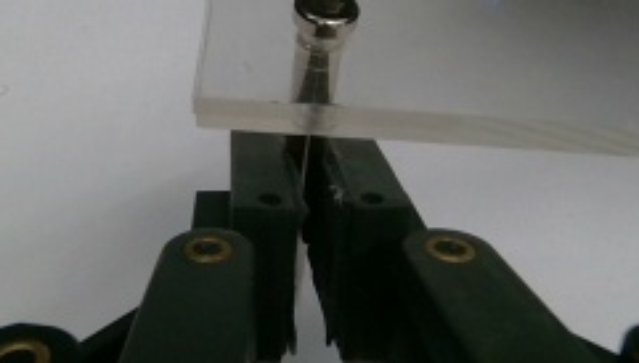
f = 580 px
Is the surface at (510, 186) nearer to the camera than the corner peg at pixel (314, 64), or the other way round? corner peg at pixel (314, 64)
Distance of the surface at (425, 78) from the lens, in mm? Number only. 164
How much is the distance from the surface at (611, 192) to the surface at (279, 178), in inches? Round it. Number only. 4
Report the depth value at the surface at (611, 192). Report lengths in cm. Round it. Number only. 15
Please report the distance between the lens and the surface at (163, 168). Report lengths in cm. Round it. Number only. 13
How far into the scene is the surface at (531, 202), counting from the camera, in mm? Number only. 142
